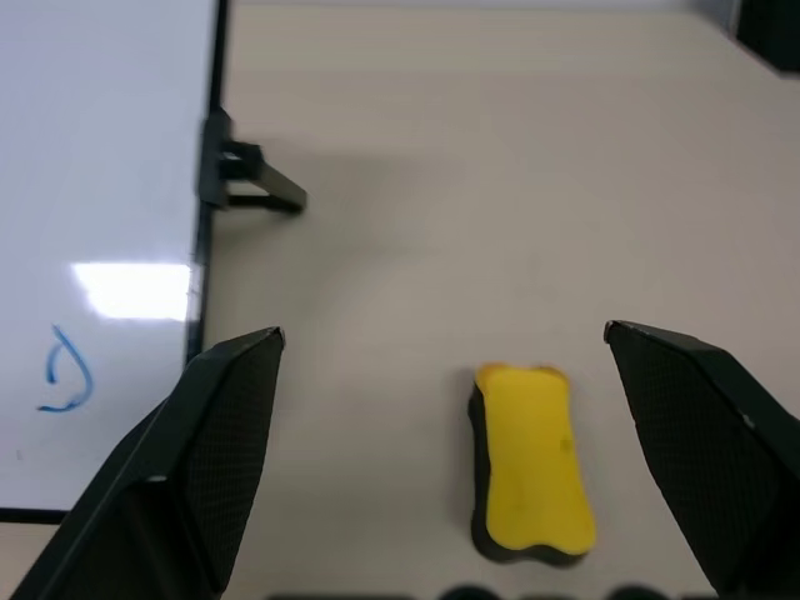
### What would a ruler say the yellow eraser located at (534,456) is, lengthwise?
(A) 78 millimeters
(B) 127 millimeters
(A) 78 millimeters

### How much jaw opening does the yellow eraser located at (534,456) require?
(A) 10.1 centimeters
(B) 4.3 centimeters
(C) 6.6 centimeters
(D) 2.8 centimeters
(B) 4.3 centimeters

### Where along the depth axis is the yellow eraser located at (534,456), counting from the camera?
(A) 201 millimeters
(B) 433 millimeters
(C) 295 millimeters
(A) 201 millimeters

